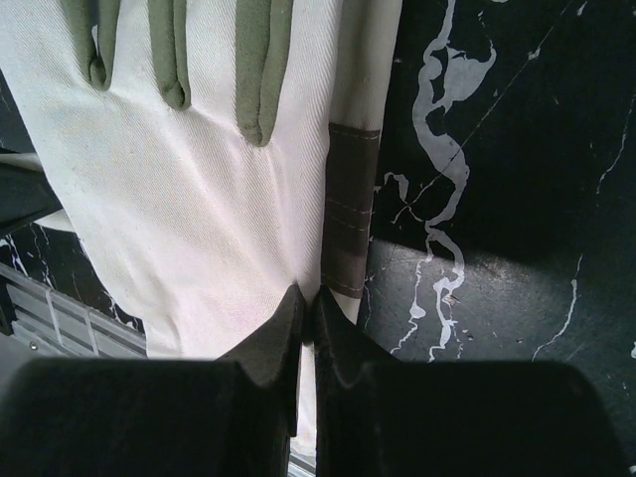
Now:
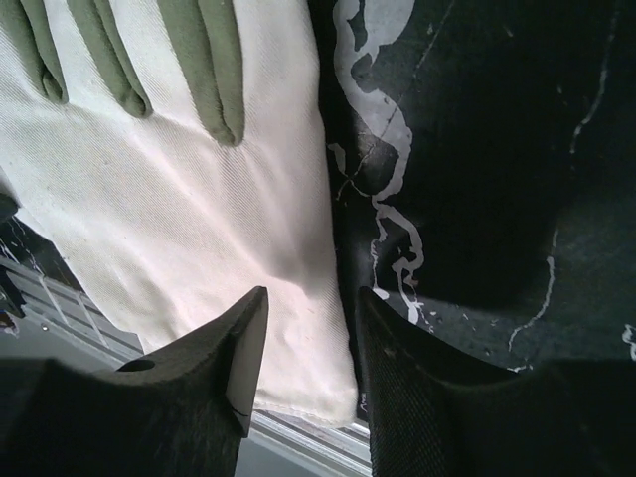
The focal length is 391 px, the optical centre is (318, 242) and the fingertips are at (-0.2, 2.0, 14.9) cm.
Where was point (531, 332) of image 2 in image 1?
[552, 349]
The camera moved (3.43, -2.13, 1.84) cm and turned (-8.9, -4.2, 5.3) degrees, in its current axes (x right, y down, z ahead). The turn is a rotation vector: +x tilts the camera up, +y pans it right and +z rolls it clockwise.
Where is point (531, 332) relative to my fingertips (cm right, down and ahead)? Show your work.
Match in image 1: (552, 349)
Lens distortion: small
With the camera's turn undone = (552, 349) rotated by (8.9, 4.2, -5.3) degrees = (592, 266)
Shift in y = 266 - 332 = -66 px
Pixels from centre = 266 - 242 = 24 px
Depth = (focal length * move down - pixels from centre * move ahead) / shift = (391 * (-2.13) - 24 * 1.84) / (-66) = (-832.83 - 44.16) / (-66) = -876.99 / (-66) = 13.3 cm
Right of the camera = (x - centre x) * depth / focal length = (531 - 318) * 13.3 / 391 = 7.2 cm
Down from the camera = (y - centre y) * depth / focal length = (332 - 242) * 13.3 / 391 = 3.1 cm
From the fingertips = (right, down, depth) - fingertips = (7.2, 3.1, 13.3) - (-0.2, 2.0, 14.9) = (7.4, 1.1, -1.6) cm
Would the fingertips close on that exact spot? no
